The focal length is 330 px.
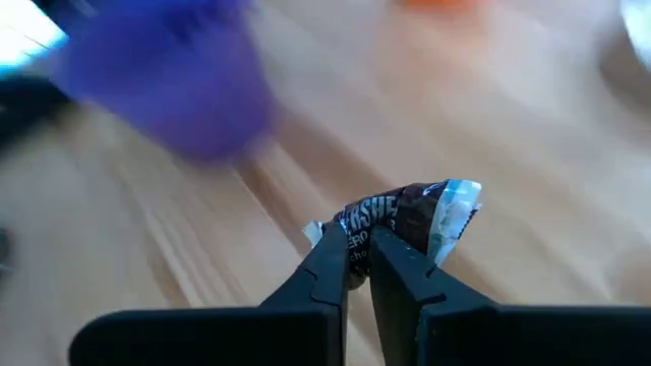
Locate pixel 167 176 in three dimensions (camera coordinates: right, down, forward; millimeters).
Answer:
(-155, -7, 308)

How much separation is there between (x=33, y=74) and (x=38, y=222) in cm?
16.4

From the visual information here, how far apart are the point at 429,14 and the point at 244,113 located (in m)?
0.21

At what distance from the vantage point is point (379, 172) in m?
0.27

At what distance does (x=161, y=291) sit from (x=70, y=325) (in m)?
0.08

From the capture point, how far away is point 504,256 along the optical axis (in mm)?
220

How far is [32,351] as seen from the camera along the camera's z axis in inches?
10.07

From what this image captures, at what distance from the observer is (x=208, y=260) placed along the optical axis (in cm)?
26.1

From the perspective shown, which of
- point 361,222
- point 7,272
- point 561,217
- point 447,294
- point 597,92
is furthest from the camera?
point 7,272

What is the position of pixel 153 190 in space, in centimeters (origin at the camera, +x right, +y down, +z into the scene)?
(-16.6, 0.6, 30.4)

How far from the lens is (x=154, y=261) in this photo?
0.27 meters

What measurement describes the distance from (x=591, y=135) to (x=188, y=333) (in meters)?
0.30

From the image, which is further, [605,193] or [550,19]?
[550,19]

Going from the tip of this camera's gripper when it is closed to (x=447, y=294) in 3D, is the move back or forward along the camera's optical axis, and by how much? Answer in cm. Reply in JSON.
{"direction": "back", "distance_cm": 4.6}

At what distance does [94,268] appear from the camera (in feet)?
0.91

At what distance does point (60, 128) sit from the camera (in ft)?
1.21

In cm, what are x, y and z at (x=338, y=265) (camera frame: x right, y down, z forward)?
(0.1, 1.9, 7.5)

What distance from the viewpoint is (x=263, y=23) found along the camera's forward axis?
15.04 inches

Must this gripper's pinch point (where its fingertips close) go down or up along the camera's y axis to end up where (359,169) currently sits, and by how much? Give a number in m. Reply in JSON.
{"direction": "up", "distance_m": 0.031}

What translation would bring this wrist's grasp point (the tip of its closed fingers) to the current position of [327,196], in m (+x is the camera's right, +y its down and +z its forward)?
(-0.015, -0.008, 0.156)

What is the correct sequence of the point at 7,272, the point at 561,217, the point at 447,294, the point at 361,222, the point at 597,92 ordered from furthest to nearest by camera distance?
1. the point at 7,272
2. the point at 597,92
3. the point at 561,217
4. the point at 361,222
5. the point at 447,294

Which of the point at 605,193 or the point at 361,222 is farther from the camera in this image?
the point at 605,193

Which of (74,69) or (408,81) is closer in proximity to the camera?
(74,69)

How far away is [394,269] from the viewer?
0.07 m

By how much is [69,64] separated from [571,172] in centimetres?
36.7

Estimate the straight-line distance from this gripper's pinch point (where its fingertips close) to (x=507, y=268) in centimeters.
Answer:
15.3

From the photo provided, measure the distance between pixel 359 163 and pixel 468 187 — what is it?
0.618ft
